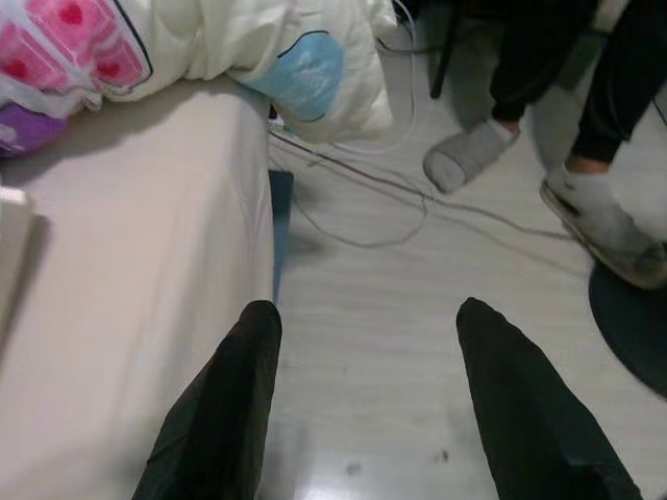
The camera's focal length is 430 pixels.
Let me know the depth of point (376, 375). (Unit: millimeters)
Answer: 662
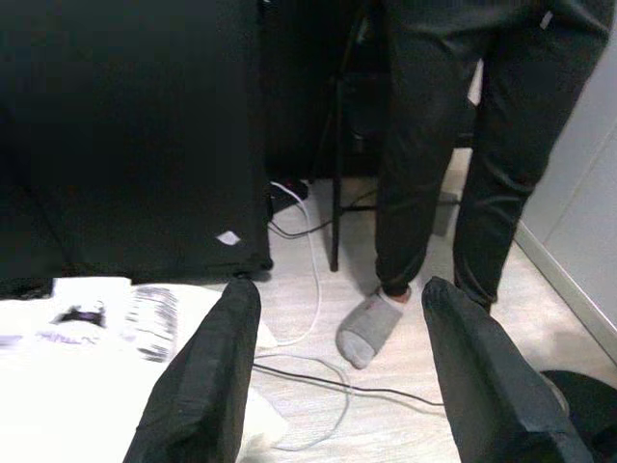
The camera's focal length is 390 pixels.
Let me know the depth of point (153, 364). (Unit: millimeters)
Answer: 314
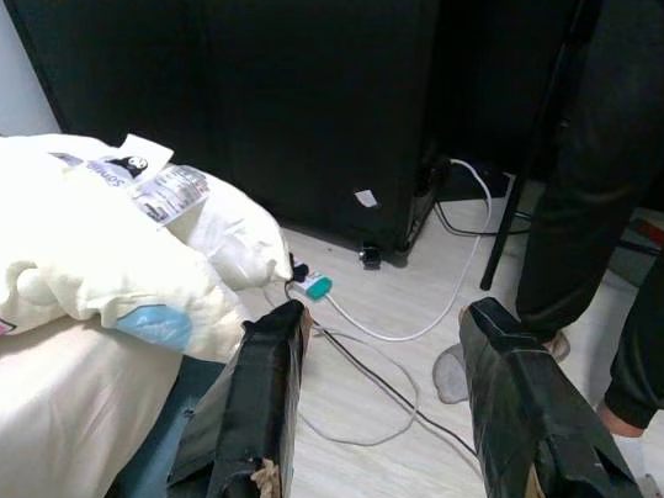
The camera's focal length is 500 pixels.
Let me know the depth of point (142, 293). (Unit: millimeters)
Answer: 450
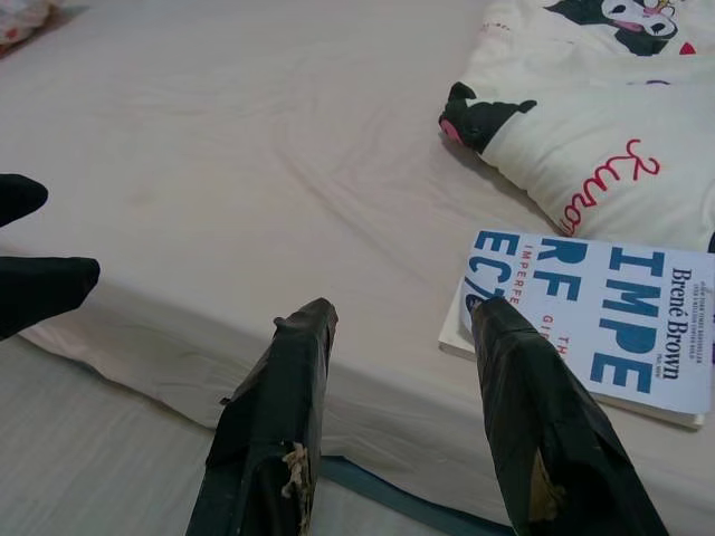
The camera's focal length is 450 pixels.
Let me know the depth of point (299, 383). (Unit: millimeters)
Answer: 71
